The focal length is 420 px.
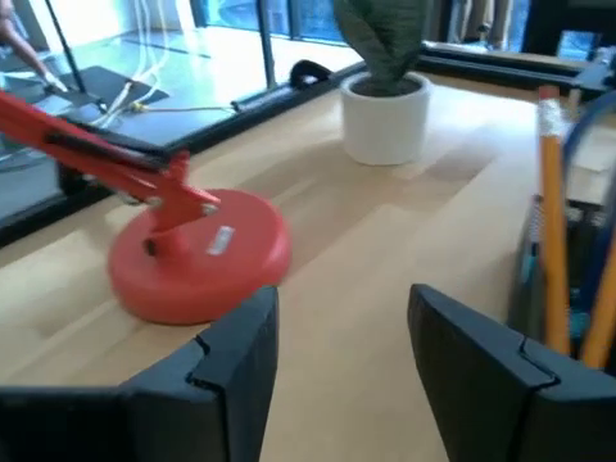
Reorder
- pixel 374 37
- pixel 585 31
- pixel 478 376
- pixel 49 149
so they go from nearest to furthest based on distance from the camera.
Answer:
pixel 478 376, pixel 49 149, pixel 374 37, pixel 585 31

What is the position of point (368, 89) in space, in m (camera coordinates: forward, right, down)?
(0.457, 0.066, -0.155)

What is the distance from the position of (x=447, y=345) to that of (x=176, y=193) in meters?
0.251

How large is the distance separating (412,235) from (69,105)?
3.815 metres

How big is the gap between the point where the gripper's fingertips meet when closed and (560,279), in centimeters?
10.2

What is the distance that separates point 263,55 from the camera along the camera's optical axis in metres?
3.358

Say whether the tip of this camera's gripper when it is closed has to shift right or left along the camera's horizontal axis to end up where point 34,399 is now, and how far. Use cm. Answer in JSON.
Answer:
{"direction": "left", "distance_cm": 3.0}

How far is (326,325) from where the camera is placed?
293 millimetres

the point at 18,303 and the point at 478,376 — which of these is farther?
the point at 18,303

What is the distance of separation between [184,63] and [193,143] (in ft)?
13.738

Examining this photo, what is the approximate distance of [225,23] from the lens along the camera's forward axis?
4.696 meters

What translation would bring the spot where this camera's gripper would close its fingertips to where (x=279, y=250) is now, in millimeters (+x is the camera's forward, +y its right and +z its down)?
(219, -30, -5)

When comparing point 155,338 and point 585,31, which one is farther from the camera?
point 585,31

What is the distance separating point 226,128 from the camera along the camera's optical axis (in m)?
0.548

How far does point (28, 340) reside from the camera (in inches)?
11.62

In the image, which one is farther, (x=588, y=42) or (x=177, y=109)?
(x=177, y=109)

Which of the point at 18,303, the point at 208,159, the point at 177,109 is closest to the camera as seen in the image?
the point at 18,303

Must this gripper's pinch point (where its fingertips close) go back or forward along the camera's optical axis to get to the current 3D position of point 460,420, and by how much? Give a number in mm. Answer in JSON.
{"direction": "back", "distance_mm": 37}

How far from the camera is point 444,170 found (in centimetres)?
45.7

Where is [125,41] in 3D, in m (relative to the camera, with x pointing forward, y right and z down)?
(4.550, -2.036, -2.106)

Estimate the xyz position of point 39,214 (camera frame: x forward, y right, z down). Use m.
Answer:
(0.408, -0.271, -0.016)

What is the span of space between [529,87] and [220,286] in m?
0.578

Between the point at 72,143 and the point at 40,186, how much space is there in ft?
9.075

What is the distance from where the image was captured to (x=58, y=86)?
350.9cm

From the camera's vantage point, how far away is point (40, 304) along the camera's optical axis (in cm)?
32.4

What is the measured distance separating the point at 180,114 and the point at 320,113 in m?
3.029

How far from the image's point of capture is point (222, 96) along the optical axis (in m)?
3.435
